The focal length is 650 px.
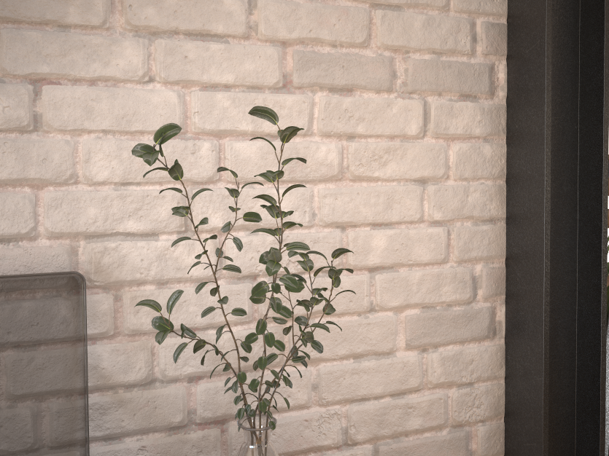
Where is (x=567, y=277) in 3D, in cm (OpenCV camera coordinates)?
(47, 9, 116)

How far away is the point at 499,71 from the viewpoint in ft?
3.68

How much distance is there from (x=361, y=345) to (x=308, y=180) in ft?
0.93

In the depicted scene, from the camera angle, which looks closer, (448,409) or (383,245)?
(383,245)

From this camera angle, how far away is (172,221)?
93 cm

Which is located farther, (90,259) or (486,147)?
(486,147)

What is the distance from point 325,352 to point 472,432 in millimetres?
332

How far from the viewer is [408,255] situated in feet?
3.55

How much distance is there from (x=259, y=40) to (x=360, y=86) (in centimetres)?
18

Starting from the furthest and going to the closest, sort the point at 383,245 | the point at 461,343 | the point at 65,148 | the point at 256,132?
the point at 461,343 > the point at 383,245 > the point at 256,132 > the point at 65,148

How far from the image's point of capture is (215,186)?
95cm

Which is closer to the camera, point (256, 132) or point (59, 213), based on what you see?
point (59, 213)

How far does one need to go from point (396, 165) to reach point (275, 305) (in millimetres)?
403

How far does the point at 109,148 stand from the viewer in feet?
2.91

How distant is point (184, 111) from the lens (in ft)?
3.02

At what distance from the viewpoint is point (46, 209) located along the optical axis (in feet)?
2.84

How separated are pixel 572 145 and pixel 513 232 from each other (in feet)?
0.62

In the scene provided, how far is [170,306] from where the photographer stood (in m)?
0.81

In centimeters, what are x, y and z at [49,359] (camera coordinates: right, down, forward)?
(-34, 17, 87)

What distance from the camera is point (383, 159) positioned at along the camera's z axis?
1.05 metres

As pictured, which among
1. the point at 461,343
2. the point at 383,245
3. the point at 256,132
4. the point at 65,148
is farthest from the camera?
the point at 461,343

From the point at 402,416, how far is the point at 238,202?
1.51ft

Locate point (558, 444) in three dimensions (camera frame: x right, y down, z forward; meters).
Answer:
(0.45, 0.39, 1.18)
